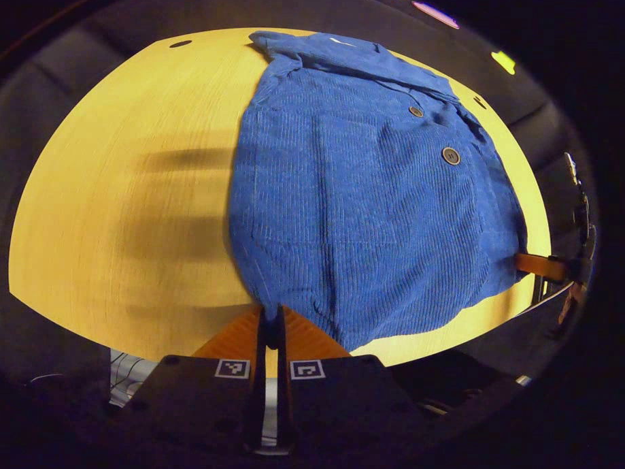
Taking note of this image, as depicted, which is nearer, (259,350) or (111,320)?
(259,350)

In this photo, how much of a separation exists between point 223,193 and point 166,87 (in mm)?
226

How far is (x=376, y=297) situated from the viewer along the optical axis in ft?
0.478

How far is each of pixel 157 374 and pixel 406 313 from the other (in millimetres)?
165

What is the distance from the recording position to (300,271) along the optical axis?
14.6 cm

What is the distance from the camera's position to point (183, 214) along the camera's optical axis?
14.8 cm

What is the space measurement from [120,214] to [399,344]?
0.279 m

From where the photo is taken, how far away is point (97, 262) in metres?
0.121

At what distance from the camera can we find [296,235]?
152 mm

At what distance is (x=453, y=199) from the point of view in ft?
0.583

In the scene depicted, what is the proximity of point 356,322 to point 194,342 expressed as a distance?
0.121 meters

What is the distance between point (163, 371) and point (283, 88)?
0.956ft

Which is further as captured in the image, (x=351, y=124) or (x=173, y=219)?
(x=351, y=124)

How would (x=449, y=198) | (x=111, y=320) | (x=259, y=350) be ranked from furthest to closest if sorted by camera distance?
1. (x=449, y=198)
2. (x=111, y=320)
3. (x=259, y=350)

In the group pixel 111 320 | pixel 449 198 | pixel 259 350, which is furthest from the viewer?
pixel 449 198

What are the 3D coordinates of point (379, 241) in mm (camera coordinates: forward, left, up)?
(157, -50, -6)

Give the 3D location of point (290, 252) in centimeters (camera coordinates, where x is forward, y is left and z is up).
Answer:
(14.8, 1.5, -1.4)

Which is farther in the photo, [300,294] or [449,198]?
[449,198]

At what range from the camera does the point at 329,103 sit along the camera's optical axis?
0.198 meters

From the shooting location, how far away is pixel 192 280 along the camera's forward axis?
0.454 feet

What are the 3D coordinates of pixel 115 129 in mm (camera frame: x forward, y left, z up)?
(151, 229, 152)

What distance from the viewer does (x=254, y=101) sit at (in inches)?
7.18

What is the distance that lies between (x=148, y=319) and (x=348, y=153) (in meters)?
0.233
